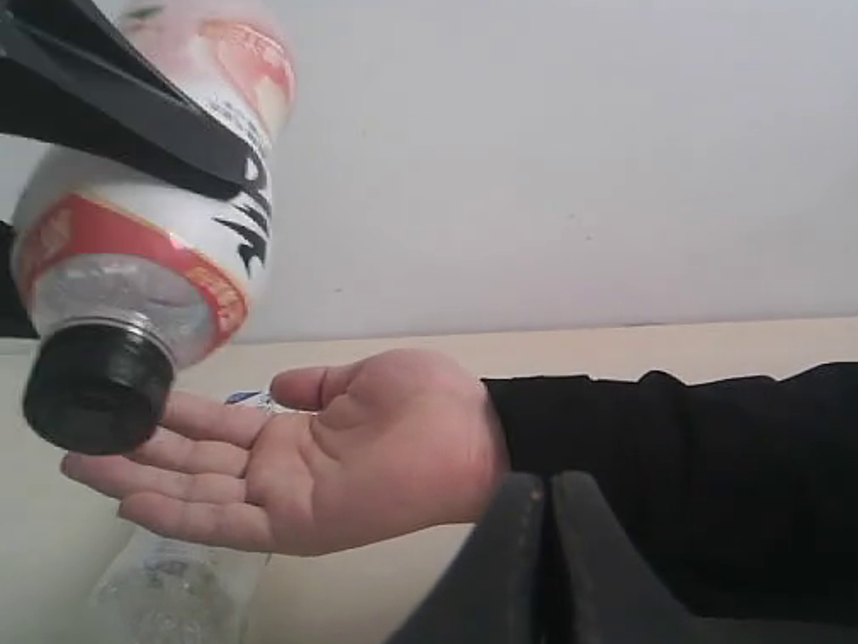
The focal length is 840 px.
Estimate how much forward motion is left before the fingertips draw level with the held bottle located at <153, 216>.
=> 3.2 in.
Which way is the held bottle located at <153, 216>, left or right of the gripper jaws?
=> Left.
